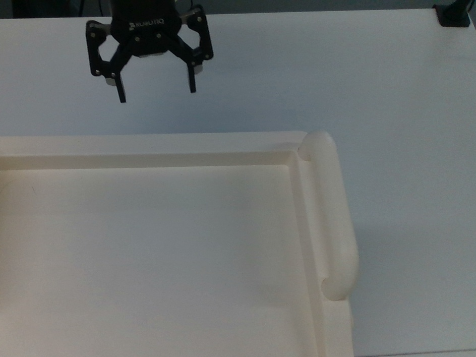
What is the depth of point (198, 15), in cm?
51.9
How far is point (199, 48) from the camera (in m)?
0.55
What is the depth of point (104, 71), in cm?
56.1
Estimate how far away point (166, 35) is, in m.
0.53
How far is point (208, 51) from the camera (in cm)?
55.1
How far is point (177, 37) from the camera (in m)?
0.56
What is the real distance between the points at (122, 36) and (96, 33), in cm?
3.0
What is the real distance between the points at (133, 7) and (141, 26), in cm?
4.2
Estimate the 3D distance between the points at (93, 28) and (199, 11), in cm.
12.5
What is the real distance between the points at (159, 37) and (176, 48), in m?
0.03
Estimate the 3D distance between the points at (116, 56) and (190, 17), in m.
0.10
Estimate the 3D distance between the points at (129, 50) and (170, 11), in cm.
6.6
